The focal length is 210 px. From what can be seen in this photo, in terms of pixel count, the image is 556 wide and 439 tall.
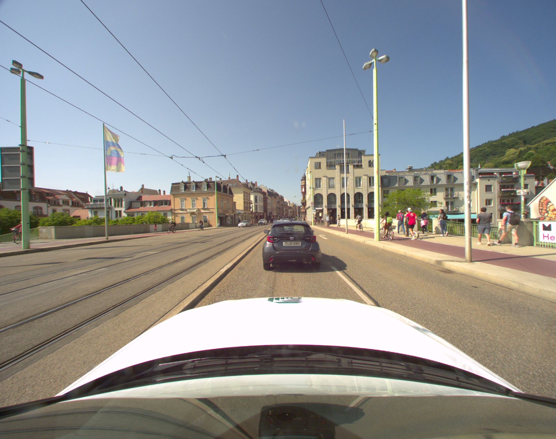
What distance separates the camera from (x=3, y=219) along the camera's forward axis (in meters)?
39.4

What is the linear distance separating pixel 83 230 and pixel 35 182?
9.39m

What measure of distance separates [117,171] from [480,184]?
58.4m

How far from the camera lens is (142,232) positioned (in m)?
27.8

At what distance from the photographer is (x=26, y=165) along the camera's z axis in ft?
40.5

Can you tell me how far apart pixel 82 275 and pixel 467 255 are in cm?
1163

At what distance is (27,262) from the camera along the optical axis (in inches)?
343

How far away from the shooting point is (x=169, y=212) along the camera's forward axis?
4908 cm

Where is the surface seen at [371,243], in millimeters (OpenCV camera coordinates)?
(4992, 1392, 11612)

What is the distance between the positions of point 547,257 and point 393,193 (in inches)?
1375

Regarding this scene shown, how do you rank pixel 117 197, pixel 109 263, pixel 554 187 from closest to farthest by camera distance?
pixel 109 263 → pixel 554 187 → pixel 117 197

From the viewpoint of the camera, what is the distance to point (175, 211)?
161 ft

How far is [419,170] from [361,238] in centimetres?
5868

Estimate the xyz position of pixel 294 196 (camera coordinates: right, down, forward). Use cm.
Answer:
(431, -728, 7014)

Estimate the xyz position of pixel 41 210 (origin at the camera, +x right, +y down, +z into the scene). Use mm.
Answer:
(-74470, -2304, 64543)

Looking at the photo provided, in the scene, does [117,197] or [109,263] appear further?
[117,197]

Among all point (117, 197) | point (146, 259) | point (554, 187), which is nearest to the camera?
point (146, 259)

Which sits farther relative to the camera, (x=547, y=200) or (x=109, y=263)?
(x=547, y=200)

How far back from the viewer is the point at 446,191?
4287cm

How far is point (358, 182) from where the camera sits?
146 feet

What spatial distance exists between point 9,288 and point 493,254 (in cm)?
1350

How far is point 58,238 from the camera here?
18.2 m

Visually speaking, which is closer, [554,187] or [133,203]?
[554,187]
